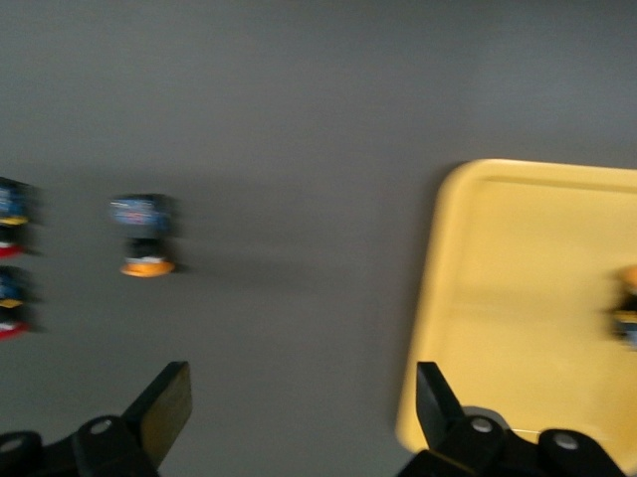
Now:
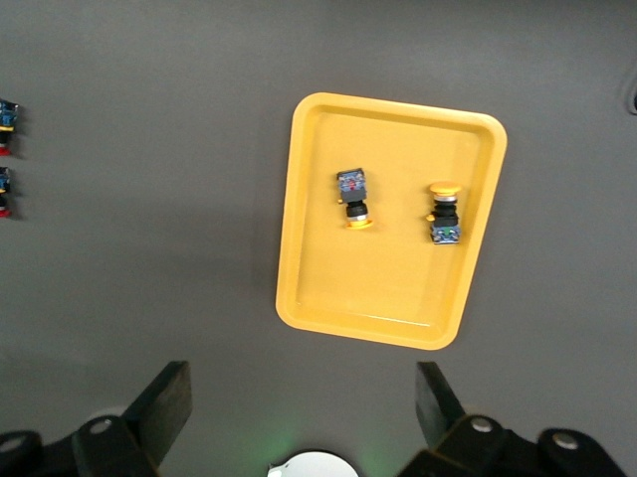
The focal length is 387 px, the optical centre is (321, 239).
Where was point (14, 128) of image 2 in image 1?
[27, 219]
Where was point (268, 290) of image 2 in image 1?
[384, 403]
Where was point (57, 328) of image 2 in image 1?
hidden
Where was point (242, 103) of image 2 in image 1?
[358, 170]
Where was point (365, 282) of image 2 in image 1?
[517, 389]
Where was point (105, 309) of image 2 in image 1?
hidden
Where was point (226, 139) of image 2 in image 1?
[332, 219]
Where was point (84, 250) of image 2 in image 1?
[130, 366]
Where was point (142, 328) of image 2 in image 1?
[212, 452]
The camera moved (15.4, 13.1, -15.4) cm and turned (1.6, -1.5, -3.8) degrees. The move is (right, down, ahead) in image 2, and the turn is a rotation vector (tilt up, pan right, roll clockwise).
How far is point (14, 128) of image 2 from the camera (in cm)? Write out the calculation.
Same point in image 1: (27, 219)
Lens distortion: small
Corrected for the turn = (27, 219) rotated by (-1.6, 1.5, 3.8) degrees = (45, 211)
Parallax in y = 211 - 128 = 83 px
Pixels from centre = 211 - 239 = -28 px
Depth = (focal length * move down - pixels from centre * move ahead) / parallax = (387 * 13.1 - (-28) * (-15.4)) / 83 = (5069.7 - 431.2) / 83 = 4638.5 / 83 = 55.9 cm
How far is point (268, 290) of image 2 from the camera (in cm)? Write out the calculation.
Same point in image 1: (384, 403)
Lens distortion: small
Corrected for the turn = (384, 403) rotated by (-1.6, 1.5, 3.8) degrees = (384, 421)
Parallax in y = 421 - 290 = 131 px
Pixels from centre = 421 - 239 = 182 px
Depth = (focal length * move down - pixels from centre * move ahead) / parallax = (387 * 13.1 - 182 * (-15.4)) / 131 = (5069.7 - (-2802.8)) / 131 = 7872.5 / 131 = 60.1 cm
